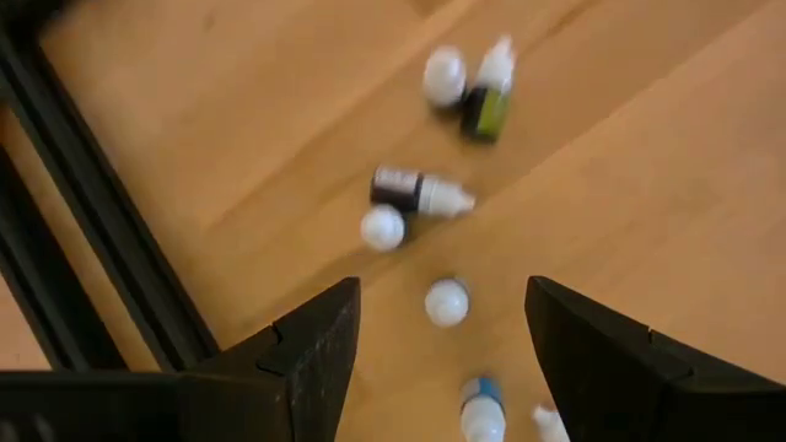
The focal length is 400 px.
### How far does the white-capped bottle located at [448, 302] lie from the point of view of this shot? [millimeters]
It's 178 mm away.

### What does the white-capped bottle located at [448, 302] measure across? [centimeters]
Roughly 2.1 cm.

